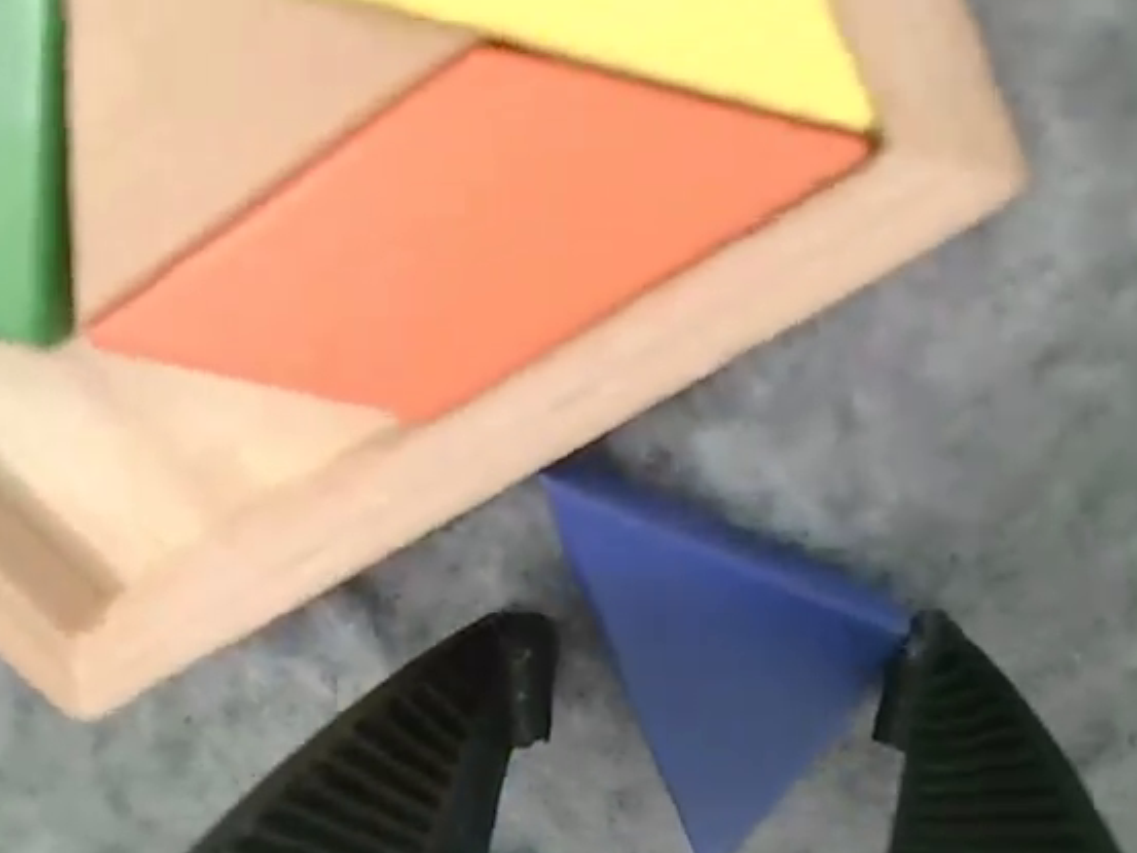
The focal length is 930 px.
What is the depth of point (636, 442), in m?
0.102
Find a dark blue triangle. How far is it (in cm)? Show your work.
Location: (735, 646)
Endpoints: (620, 675), (852, 575)
Size in pixels = sqrt((852 - 620)^2 + (675 - 575)^2) = 253 px
True size: about 2.9 cm
Distance = focal length * true size / size in pixels = 930 * 2.9 / 253 = 10.7 cm
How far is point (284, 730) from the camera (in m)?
0.120
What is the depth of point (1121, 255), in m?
0.092
